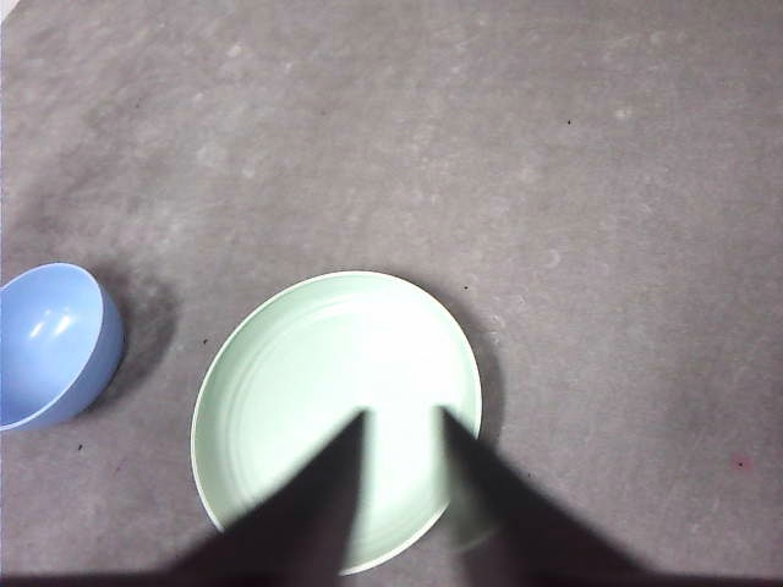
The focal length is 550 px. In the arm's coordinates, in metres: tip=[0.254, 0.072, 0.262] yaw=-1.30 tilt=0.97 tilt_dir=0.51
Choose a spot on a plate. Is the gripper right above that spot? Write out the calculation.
Plate: at (329, 355)
Spot straight below the gripper: (530, 555)
Gap right in the image ≈ -0.129 m
Gap up in the image ≈ 0.134 m
Image right, in the arm's axes = (cos(yaw), sin(yaw)) = (cos(-1.30), sin(-1.30)) = (0.267, -0.964)
Image up, in the arm's axes = (-sin(yaw), cos(yaw)) = (0.964, 0.267)
Move = gap right × image right + gap up × image up = -0.129 × (0.267, -0.964) + 0.134 × (0.964, 0.267) = (0.095, 0.160) m
Target = tip + move = (0.254, 0.072) + (0.095, 0.160) = (0.349, 0.232) m
Distance to move = √(0.095² + 0.160²) = 0.186 m
Lined up (within 0.02 m)? 0.186 ≥ 0.02, so no
